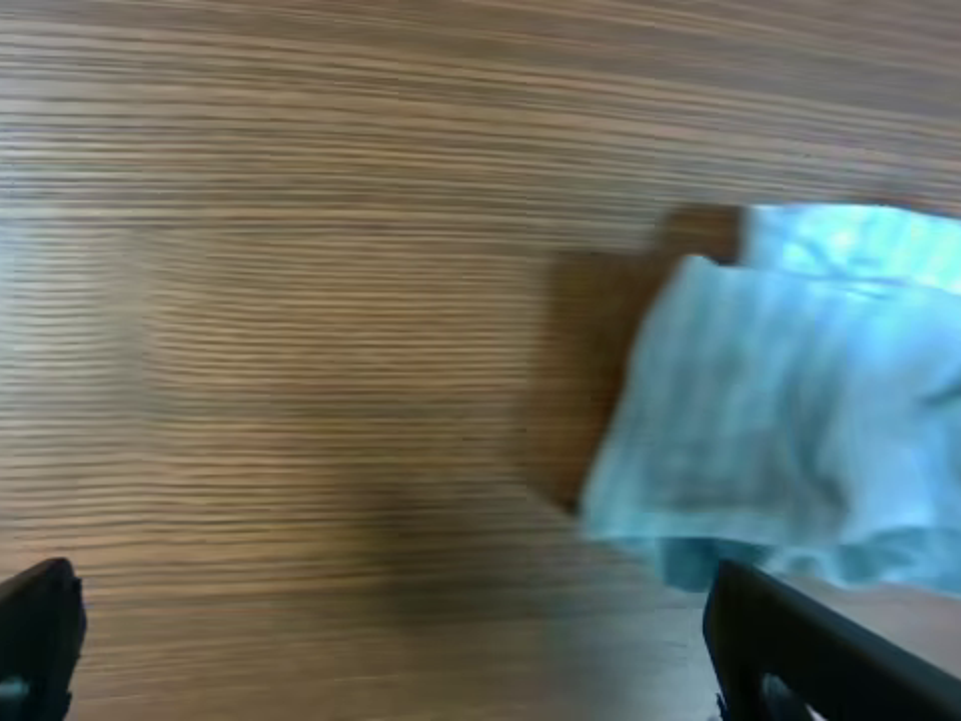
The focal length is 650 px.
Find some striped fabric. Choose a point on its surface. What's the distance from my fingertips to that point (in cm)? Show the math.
Where the fingertips would meet: at (393, 592), depth ≈ 9.5 cm
Striped fabric: at (819, 451), depth ≈ 18.4 cm
Forward = object depth - fingertip depth = 18.4 - 9.5 = 8.9 cm
Right of the fingertips ≈ 12.1 cm
Down from the fingertips ≈ -0.8 cm
Total distance = √(forward² + right² + down²) = √(8.9² + 12.1² + (-0.8)²) = 15.0 cm
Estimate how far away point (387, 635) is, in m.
0.20
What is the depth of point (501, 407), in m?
0.20
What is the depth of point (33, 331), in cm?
16.6
